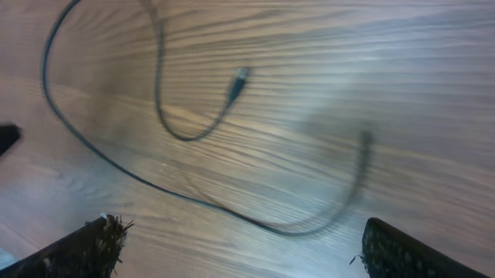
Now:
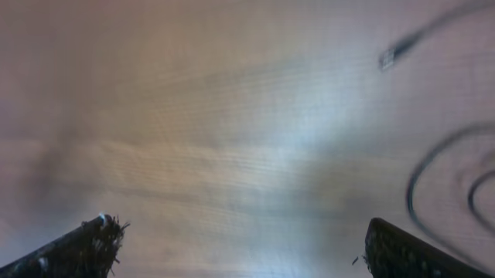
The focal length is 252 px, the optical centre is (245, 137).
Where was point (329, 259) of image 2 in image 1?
out of view
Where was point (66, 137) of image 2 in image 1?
[112, 92]
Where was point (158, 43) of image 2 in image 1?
out of view
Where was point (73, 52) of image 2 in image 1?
out of view
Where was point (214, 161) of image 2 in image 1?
[303, 152]
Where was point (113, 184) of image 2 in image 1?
[167, 156]
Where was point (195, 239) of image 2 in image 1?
[264, 238]
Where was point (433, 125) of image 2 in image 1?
out of view
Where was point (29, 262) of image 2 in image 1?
on the gripper
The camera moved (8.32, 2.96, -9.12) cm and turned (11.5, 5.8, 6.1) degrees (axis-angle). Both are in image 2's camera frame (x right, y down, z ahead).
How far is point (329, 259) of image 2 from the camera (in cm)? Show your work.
In image 1: out of view, so can't triangulate
Depth ≈ 31.1 cm
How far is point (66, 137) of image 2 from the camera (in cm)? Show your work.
In image 1: (112, 92)
Lens distortion: small
With the camera's turn undone = (112, 92) rotated by (-11.5, -5.8, -6.1) degrees = (77, 158)
Shift in y = 158 − 137 = 21 px
Pixels from centre = 158 − 137 = 21 px
Depth = (focal length × move down − pixels from centre × move ahead) / shift = (252 × 2.96 − 21 × (-9.12)) / 21 = (745.92 − (-191.52)) / 21 = 937.44 / 21 = 44.6 cm
